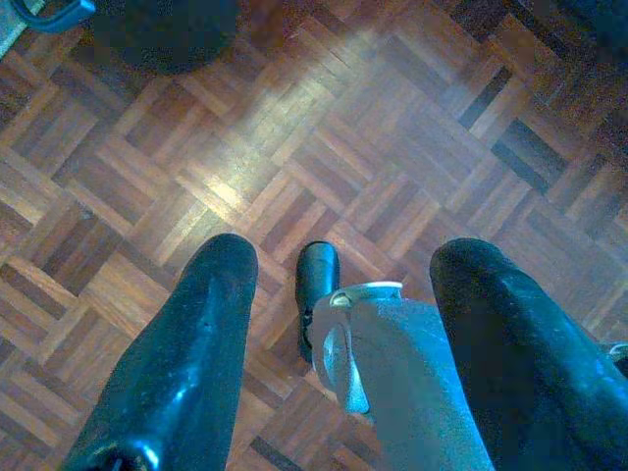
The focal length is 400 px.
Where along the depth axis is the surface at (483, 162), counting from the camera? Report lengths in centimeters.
The depth is 68.7 centimeters.
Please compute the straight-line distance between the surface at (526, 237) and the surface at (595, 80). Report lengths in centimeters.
I get 30.0 centimeters.
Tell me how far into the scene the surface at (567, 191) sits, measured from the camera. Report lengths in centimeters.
69.9 centimeters, roughly.
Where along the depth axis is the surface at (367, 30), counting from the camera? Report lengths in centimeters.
Depth: 66.2 centimeters.
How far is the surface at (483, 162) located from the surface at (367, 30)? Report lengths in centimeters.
It comes to 29.8 centimeters.
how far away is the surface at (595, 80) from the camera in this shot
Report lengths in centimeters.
That's 69.1 centimeters.
